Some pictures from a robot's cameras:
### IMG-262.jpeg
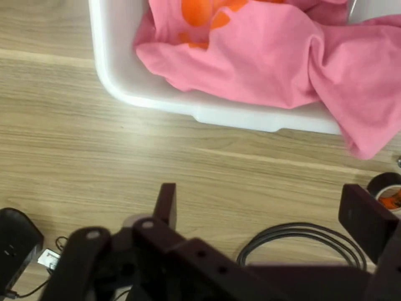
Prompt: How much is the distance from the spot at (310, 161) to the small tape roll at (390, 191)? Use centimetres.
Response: Approximately 11.0 centimeters.

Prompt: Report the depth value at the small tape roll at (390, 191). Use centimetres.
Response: Approximately 39.9 centimeters.

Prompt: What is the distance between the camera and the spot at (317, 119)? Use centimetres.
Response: Approximately 27.3 centimeters.

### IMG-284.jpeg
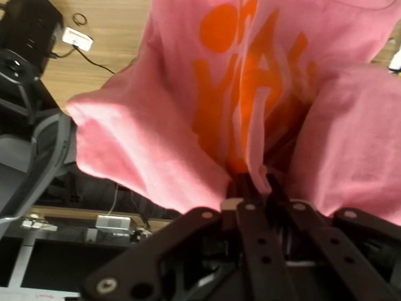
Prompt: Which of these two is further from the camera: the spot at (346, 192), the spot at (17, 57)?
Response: The spot at (17, 57).

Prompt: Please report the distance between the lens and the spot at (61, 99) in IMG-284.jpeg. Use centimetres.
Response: Approximately 103.0 centimeters.

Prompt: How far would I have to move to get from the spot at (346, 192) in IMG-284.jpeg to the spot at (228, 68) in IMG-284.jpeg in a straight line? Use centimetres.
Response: Approximately 9.2 centimeters.

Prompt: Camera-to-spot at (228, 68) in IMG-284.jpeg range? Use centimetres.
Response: Approximately 17.7 centimeters.

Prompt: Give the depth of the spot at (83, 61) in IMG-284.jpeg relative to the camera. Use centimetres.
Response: Approximately 84.8 centimeters.

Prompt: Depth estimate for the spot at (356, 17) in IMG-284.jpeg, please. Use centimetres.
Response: Approximately 18.0 centimeters.

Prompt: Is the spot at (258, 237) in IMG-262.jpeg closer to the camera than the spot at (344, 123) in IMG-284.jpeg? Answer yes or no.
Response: No.

